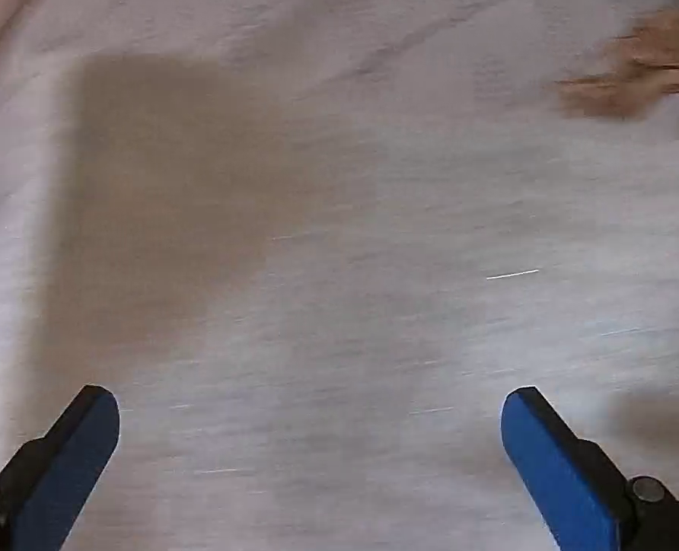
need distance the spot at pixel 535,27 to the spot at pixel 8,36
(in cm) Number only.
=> 29.2
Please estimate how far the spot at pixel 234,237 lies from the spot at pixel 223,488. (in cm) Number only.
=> 9.7
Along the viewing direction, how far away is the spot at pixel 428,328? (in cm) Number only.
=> 17.2
